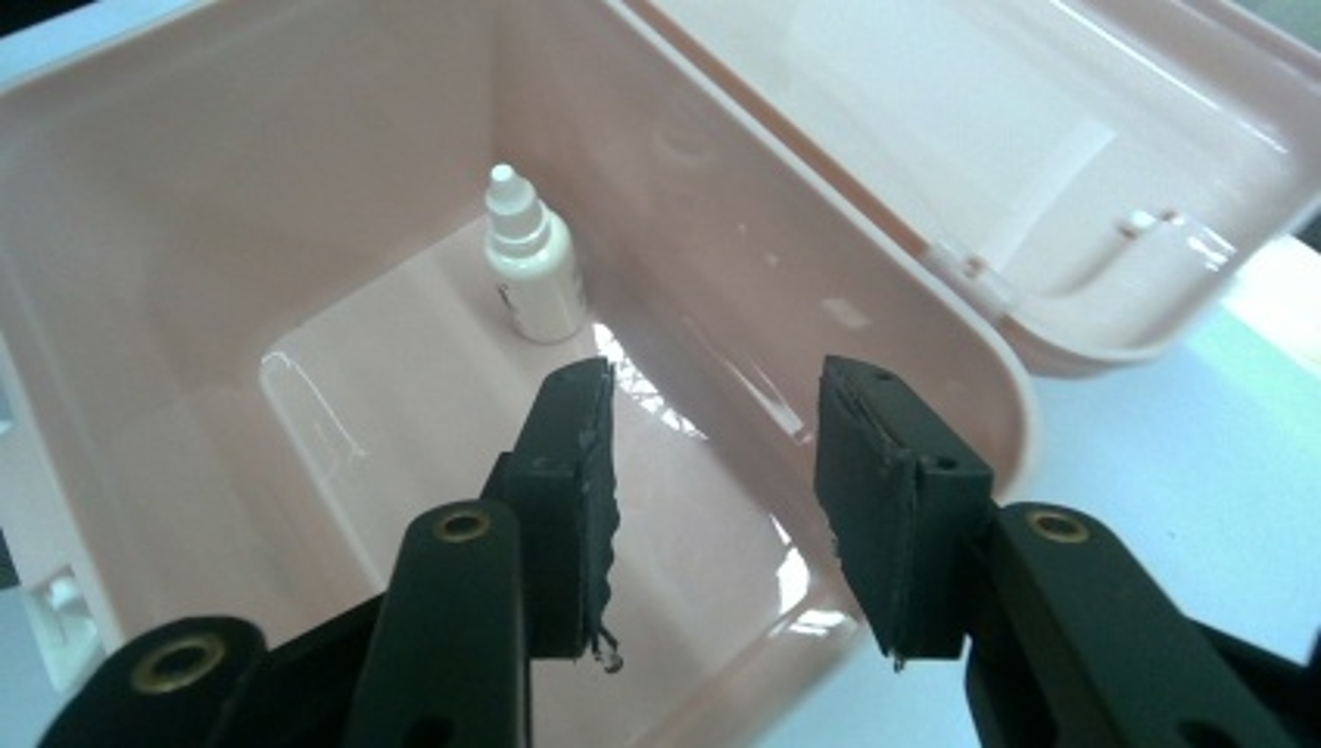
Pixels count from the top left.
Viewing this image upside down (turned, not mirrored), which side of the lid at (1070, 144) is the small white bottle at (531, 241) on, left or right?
Right

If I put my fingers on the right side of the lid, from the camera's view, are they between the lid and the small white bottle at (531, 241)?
No

